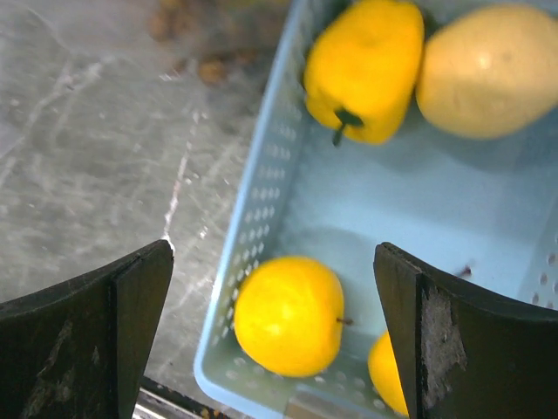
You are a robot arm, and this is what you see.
Relative to the camera, point x=314, y=310 sits at a depth of 21.3 centimetres.
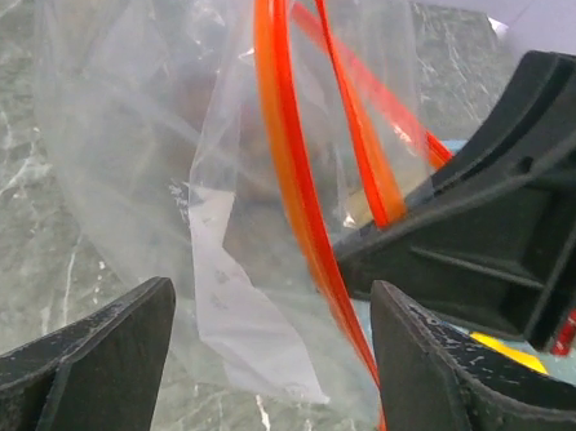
Relative to the camera, point x=340, y=302 sits at a depth of 18.1 centimetres.
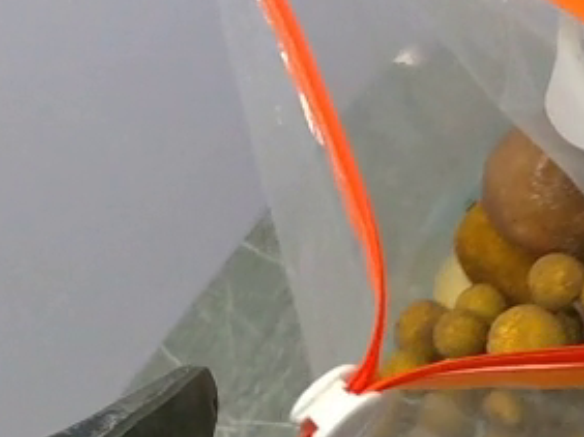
Relative to the camera, point x=119, y=276 sits at a depth of 83.0 centimetres.
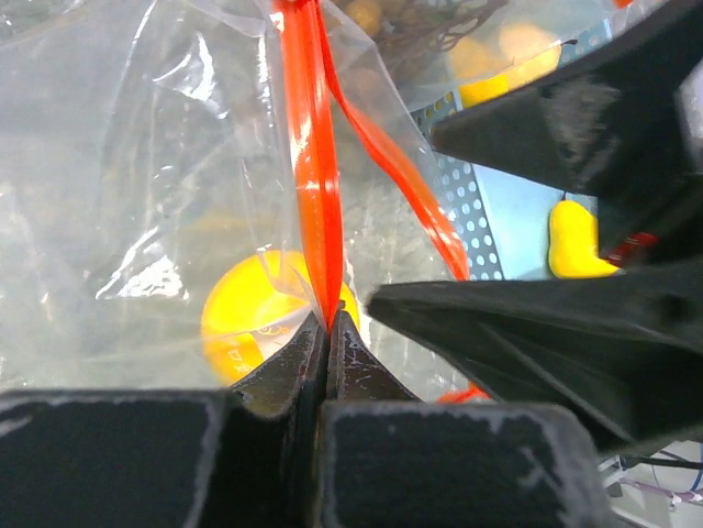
Relative to the camera, point x=550, y=242 sits at a depth of 44.3 centimetres.
